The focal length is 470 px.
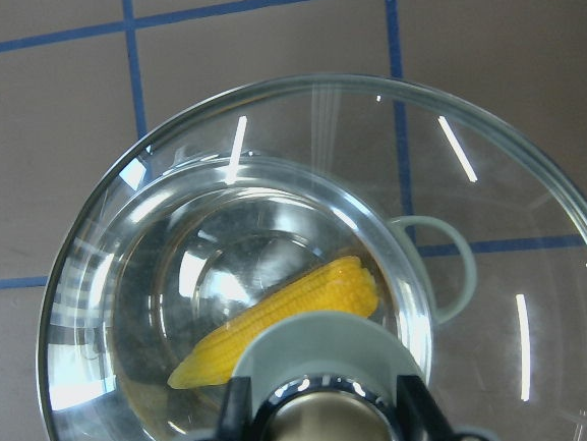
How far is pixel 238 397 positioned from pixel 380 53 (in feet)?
1.150

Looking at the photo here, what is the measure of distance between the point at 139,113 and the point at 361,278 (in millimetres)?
279

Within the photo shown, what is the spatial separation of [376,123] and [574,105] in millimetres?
162

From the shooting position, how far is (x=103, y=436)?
0.709ft

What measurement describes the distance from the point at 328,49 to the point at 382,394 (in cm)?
34.8

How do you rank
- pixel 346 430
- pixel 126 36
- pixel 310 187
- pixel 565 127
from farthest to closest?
pixel 126 36 > pixel 565 127 > pixel 310 187 > pixel 346 430

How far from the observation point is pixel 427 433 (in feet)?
0.392

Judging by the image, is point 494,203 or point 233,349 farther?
point 494,203

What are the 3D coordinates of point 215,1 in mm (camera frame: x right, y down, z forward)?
(-72, -201, 433)

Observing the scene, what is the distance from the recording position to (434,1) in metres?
0.404

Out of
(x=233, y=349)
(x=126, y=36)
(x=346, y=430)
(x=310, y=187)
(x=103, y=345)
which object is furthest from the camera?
(x=126, y=36)

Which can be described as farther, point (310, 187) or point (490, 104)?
point (490, 104)

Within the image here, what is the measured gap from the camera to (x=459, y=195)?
0.401 m

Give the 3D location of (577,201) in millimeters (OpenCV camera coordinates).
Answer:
(109, -7, 180)

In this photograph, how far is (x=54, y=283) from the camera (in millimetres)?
202

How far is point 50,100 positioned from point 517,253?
1.504 feet

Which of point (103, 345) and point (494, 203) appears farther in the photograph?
point (494, 203)

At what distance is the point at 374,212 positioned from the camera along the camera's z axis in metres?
0.276

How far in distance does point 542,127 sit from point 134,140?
365 millimetres

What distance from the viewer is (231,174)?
235 mm

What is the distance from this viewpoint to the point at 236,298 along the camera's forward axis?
0.297 metres

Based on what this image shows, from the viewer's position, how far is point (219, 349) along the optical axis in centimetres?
28.7

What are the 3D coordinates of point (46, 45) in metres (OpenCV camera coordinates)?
(-0.242, -0.172, 0.460)
